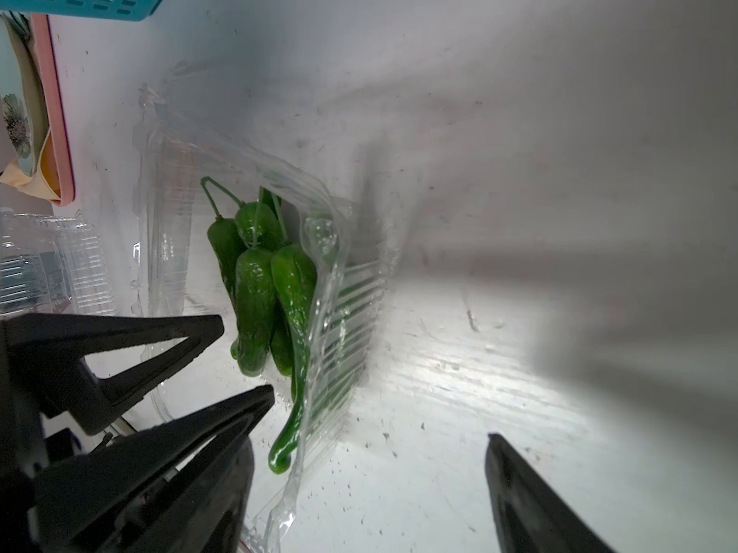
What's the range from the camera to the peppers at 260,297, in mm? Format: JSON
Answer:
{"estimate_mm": 144}
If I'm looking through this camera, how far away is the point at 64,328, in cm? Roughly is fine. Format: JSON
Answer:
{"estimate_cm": 13}
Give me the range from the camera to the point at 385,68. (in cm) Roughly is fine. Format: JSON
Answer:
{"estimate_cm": 13}
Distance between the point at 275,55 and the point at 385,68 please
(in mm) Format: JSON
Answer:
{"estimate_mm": 74}
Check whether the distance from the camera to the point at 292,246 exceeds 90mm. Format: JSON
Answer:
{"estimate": true}
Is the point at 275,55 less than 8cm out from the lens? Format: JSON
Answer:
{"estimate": false}
